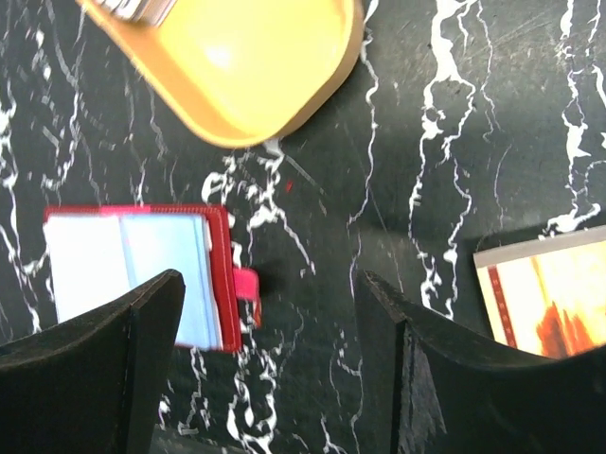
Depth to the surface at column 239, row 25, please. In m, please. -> 0.226 metres.
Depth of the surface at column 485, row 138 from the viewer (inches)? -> 8.2 inches.
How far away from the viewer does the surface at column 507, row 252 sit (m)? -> 0.208 metres.
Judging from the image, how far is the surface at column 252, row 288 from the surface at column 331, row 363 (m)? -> 0.071 metres.
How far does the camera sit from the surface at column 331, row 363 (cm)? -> 26.8 centimetres.
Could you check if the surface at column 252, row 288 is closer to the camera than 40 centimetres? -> Yes.
